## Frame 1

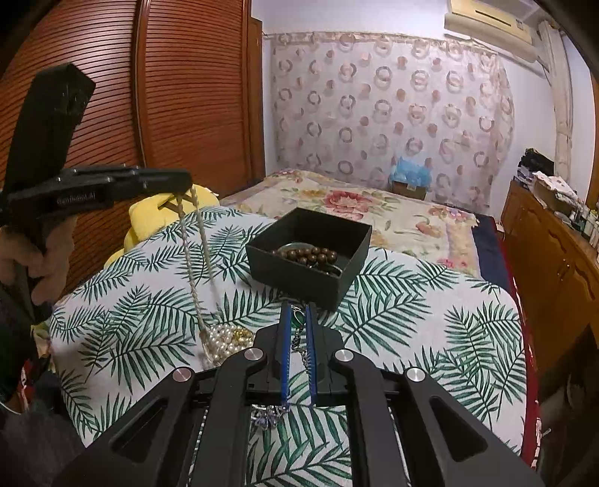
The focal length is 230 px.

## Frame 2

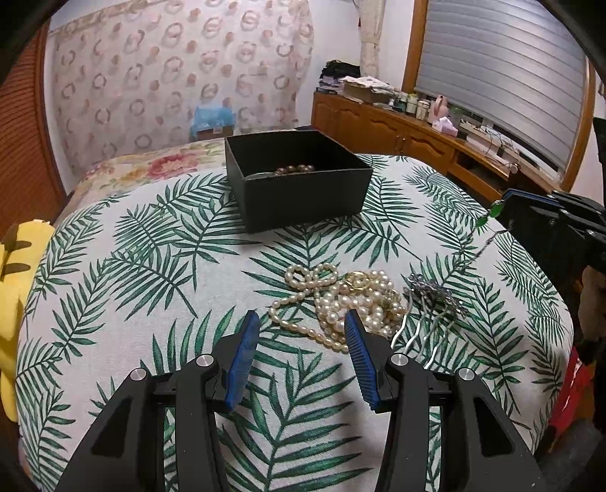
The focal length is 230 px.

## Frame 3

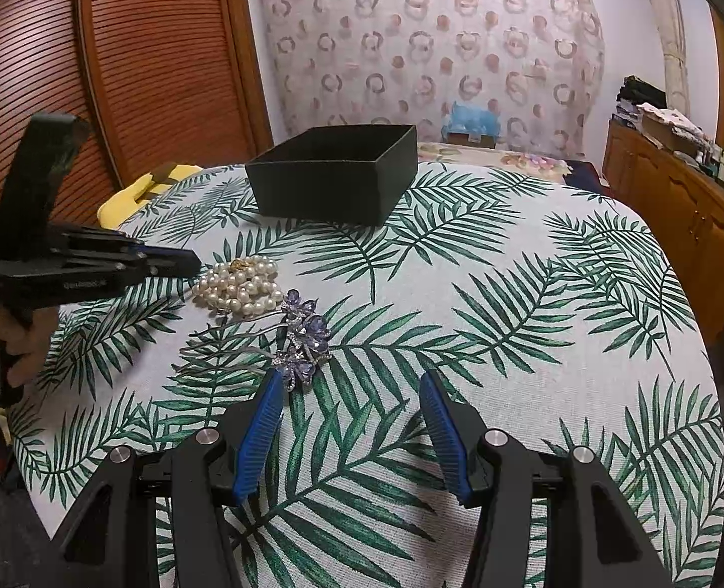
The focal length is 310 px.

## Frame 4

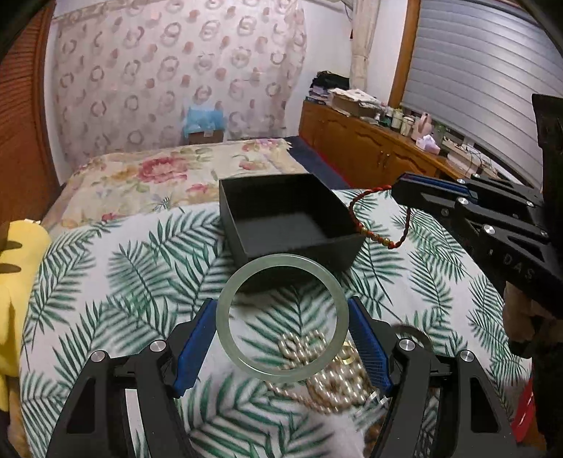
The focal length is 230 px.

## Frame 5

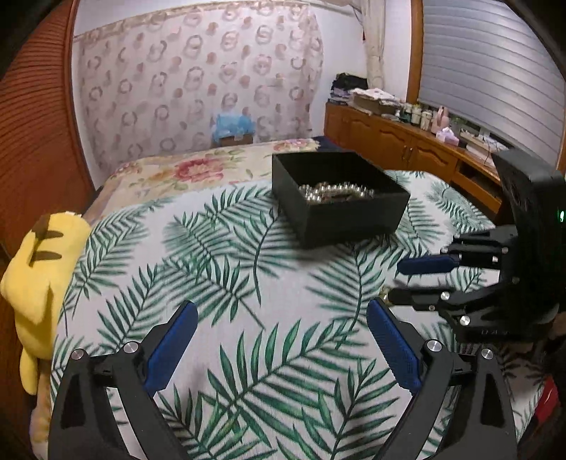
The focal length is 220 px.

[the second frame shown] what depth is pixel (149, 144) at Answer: 147.8 cm
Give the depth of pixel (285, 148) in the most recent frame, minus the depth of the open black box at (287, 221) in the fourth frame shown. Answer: 96.7 cm
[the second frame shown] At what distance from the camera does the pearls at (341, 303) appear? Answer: 15.1 cm
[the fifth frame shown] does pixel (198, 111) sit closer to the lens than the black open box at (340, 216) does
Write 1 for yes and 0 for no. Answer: 0
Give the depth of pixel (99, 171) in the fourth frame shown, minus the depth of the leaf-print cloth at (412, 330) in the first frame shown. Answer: 61.2 cm
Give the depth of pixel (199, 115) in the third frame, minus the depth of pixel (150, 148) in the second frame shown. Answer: -55.8 cm
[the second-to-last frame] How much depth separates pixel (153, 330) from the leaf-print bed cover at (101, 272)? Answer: 3.0 cm
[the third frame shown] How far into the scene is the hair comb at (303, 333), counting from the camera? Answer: 15.6 cm
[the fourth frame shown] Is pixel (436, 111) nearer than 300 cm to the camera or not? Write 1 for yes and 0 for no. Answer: 1
